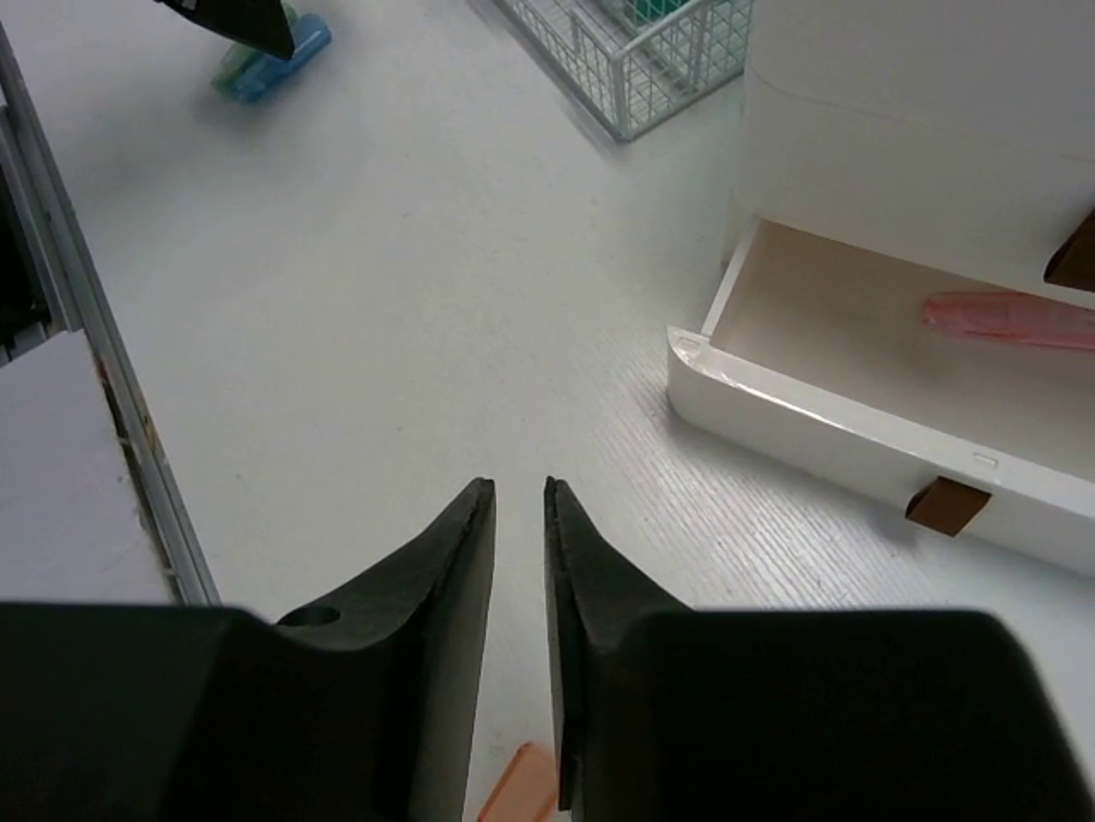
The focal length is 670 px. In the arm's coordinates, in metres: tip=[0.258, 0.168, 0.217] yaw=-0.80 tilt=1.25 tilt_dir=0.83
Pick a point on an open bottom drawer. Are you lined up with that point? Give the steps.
Open bottom drawer: pixel (822, 411)
Going straight down, the gripper lands at: (599, 594)
Error right in the picture ≈ 0.098 m
Error up in the picture ≈ 0.064 m
Picture right, in the arm's axes = (cos(yaw), sin(yaw)) = (cos(-0.80), sin(-0.80)) = (0.697, -0.717)
Picture up, in the arm's axes = (-sin(yaw), cos(yaw)) = (0.717, 0.697)
Move = error right × picture right + error up × picture up = 0.098 × (0.697, -0.717) + 0.064 × (0.717, 0.697) = (0.114, -0.026) m
New position = tip + move = (0.258, 0.168) + (0.114, -0.026) = (0.372, 0.142) m
Length of the move = √(0.114² + (-0.026)²) = 0.117 m
Lined up (within 0.02 m)? 0.117 ≥ 0.02, so no
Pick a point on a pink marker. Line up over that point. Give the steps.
Pink marker: pixel (1010, 319)
Going straight down, the gripper lands at: (599, 594)
Error right in the picture ≈ 0.205 m
Error up in the picture ≈ 0.127 m
Picture right, in the arm's axes = (cos(yaw), sin(yaw)) = (cos(-0.80), sin(-0.80)) = (0.697, -0.717)
Picture up, in the arm's axes = (-sin(yaw), cos(yaw)) = (0.717, 0.697)
Move = error right × picture right + error up × picture up = 0.205 × (0.697, -0.717) + 0.127 × (0.717, 0.697) = (0.234, -0.058) m
New position = tip + move = (0.258, 0.168) + (0.234, -0.058) = (0.492, 0.110) m
Length of the move = √(0.234² + (-0.058)²) = 0.241 m
Lined up to begin with (within 0.02 m)? 0.241 ≥ 0.02, so no
